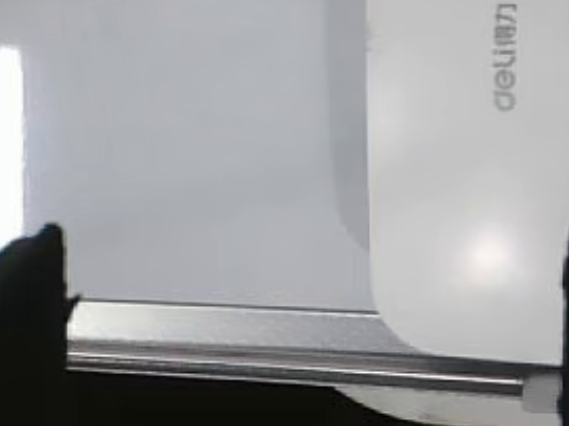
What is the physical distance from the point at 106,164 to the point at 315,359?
0.257ft

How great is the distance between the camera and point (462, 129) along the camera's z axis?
8.82 inches

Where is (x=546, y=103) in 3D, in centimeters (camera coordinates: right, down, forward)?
(5.6, -2.3, 21.7)

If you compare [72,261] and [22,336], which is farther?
[72,261]

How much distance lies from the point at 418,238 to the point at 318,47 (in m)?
0.06

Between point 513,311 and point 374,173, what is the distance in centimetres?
4.3

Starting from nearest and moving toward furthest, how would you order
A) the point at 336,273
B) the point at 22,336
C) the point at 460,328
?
the point at 22,336, the point at 460,328, the point at 336,273

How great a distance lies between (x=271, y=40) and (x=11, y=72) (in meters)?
0.08

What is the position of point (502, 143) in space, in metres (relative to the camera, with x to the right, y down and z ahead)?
(0.047, -0.015, 0.222)

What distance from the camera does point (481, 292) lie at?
0.762 ft

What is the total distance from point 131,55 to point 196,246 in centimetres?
5.5

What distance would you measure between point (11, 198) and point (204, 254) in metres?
0.06

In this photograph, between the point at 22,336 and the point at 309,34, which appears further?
the point at 309,34

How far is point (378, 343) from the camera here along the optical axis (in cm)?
26.9

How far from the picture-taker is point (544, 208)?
0.22 metres

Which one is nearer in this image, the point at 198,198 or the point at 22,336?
the point at 22,336

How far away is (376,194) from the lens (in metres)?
0.23

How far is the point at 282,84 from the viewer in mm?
269

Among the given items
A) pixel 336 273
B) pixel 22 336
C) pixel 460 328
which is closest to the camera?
pixel 22 336

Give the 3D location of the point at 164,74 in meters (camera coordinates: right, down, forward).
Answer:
(-0.033, -0.038, 0.278)

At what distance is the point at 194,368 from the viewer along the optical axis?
28.2cm

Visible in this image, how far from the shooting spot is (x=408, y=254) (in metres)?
0.23

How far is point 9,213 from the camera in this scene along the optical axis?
0.983ft
